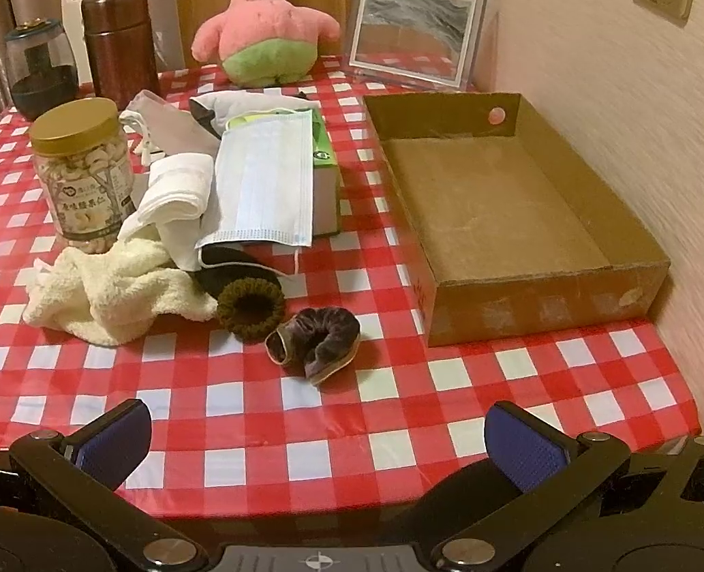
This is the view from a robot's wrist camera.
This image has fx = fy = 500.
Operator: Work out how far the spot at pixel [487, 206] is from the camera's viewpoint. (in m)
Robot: It's about 0.532 meters away.
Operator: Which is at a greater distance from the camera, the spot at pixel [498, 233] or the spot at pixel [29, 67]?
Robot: The spot at pixel [29, 67] is farther.
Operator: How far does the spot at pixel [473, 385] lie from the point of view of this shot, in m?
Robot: That's 0.368 meters.
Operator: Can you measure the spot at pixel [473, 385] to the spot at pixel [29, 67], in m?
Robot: Straight line: 0.826 meters.
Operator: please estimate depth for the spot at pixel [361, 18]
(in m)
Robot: Approximately 0.745 meters.
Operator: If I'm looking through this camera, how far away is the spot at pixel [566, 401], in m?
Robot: 0.355 meters, roughly.
